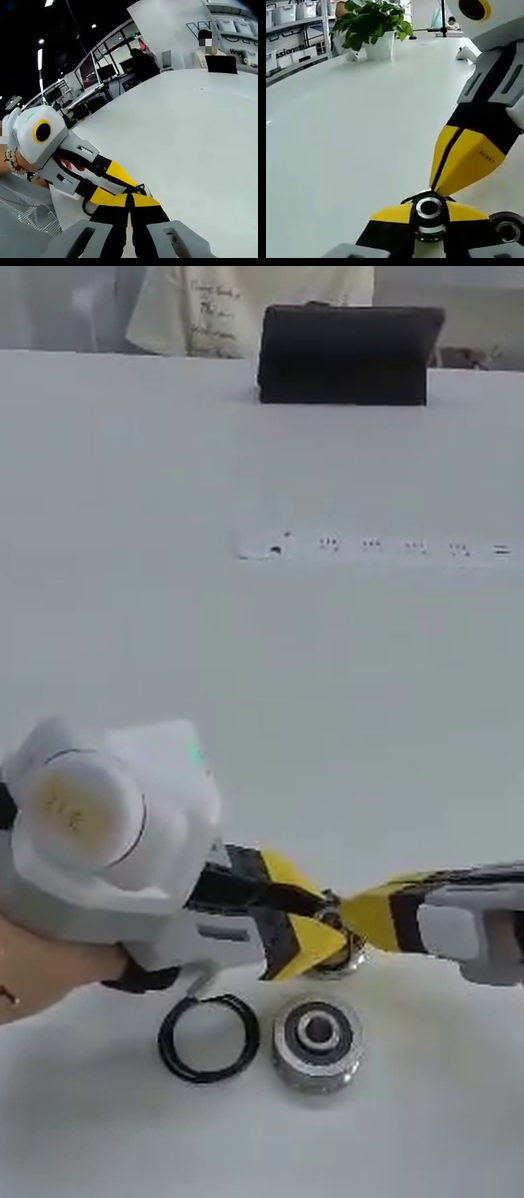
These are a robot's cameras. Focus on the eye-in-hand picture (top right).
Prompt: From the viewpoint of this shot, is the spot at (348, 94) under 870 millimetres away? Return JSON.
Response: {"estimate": true}

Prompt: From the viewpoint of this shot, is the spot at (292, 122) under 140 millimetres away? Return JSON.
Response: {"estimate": false}

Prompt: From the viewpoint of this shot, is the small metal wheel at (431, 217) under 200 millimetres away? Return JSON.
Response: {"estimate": true}

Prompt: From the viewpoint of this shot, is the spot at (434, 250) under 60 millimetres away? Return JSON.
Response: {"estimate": false}

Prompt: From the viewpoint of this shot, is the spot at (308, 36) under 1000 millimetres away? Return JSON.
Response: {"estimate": false}

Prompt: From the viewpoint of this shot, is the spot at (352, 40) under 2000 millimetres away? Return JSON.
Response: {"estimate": true}

